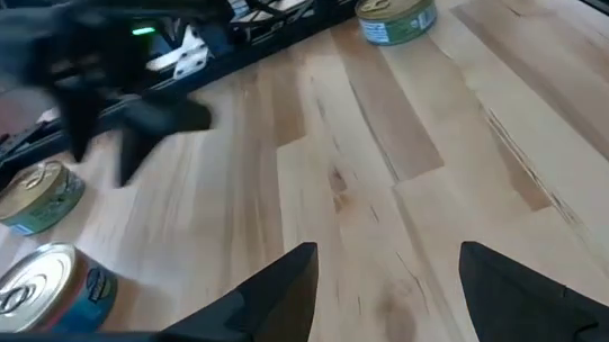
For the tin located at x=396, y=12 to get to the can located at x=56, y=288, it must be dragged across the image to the left.
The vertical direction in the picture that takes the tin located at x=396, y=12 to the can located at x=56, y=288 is down.
